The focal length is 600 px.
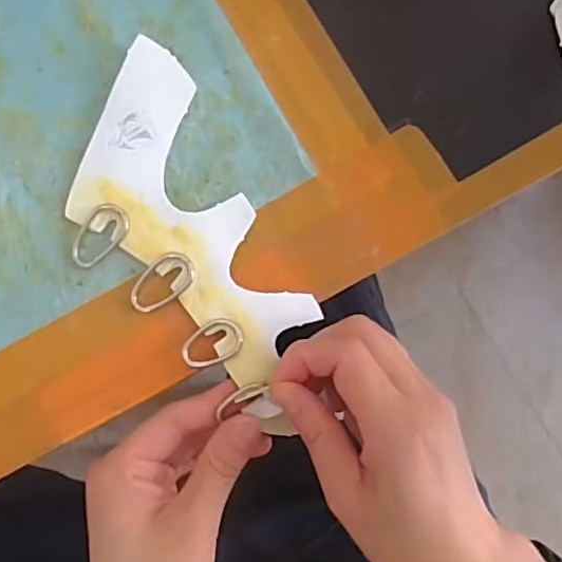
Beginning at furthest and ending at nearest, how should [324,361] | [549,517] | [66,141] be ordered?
1. [549,517]
2. [66,141]
3. [324,361]

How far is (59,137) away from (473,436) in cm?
92.4

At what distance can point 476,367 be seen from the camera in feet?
3.469

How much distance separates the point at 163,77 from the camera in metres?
0.291

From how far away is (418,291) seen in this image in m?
1.042

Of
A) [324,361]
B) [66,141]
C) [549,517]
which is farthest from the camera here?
[549,517]

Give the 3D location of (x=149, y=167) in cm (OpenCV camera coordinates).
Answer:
(-6.6, -5.6, 28.8)

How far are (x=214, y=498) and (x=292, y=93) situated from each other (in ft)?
0.648

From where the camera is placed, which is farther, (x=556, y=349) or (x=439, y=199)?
(x=556, y=349)

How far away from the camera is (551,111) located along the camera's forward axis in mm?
327

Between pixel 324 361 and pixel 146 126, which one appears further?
pixel 146 126

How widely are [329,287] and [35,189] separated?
0.498 ft

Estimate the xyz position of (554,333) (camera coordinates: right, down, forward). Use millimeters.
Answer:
(460, 88, 1102)

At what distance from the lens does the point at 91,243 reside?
281mm

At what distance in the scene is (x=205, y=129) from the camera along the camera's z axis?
29.7cm

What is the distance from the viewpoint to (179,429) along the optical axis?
0.896ft

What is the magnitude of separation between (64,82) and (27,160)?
44mm

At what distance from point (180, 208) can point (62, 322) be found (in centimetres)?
7.9

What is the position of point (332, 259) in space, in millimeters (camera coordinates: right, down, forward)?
(23, -11, 297)

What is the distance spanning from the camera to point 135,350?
0.917 feet

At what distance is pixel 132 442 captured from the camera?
26.6 centimetres

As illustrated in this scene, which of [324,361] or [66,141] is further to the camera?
[66,141]

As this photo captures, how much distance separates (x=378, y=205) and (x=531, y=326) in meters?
0.882
